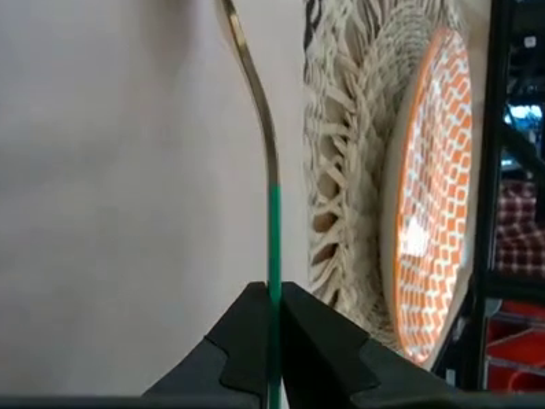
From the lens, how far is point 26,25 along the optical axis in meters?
0.072

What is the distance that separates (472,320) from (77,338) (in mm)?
735

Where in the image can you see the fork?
(271, 234)

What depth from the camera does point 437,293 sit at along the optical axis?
1.156 ft

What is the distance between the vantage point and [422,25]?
0.311 metres

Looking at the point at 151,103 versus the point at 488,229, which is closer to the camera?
the point at 151,103

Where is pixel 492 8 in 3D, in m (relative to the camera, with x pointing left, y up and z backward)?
(-0.286, 0.256, -0.619)

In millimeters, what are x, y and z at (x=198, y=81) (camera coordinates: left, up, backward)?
(19, 31, -112)

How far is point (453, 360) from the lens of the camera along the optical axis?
0.732 metres

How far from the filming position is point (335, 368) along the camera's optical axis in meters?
0.063

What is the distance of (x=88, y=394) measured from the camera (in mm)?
90

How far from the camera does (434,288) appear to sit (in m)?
0.350

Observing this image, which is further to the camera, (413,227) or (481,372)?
(481,372)

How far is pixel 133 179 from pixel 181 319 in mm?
40

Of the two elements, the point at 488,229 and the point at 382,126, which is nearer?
the point at 382,126

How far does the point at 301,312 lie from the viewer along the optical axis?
8.5 cm

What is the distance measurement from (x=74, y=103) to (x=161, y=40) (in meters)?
0.029

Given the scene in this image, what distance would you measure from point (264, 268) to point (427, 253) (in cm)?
22.7
